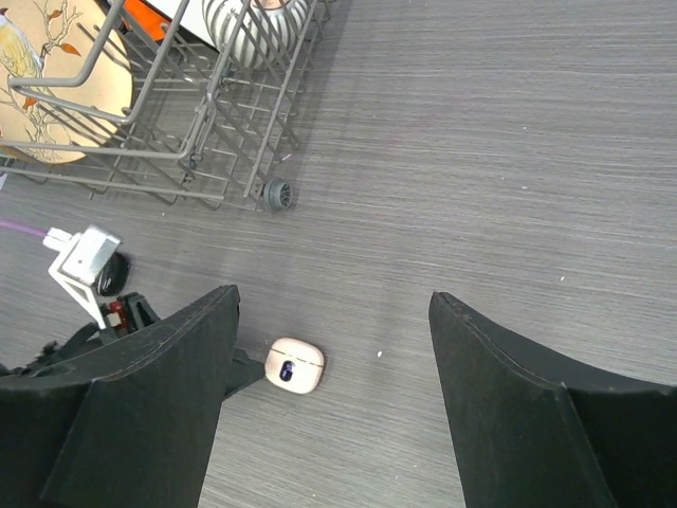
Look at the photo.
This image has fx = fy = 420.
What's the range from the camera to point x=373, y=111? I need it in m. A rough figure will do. Point x=373, y=111 sits about 0.45 m away.
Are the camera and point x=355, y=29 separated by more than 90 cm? nope
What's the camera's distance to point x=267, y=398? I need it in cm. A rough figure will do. It's about 39 cm away.
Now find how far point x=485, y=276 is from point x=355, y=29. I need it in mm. About 333 mm.
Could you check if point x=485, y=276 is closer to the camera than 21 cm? nope
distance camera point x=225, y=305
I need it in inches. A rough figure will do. Looks like 5 in.
